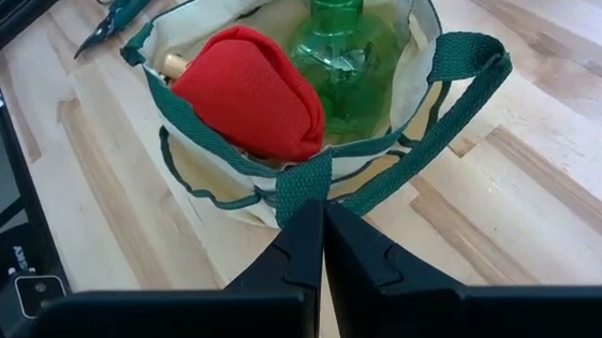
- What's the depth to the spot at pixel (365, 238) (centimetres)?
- 7.9 centimetres, roughly.
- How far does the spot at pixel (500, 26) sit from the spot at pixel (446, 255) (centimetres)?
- Roughly 21.2 centimetres in a straight line.
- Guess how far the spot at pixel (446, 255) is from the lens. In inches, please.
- The camera is 10.6 inches from the spot at pixel (446, 255).
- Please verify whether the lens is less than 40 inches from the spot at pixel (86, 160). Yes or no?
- Yes.
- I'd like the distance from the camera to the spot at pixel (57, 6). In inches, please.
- About 20.0 inches from the camera.
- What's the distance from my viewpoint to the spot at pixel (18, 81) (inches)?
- Maybe 18.8 inches.
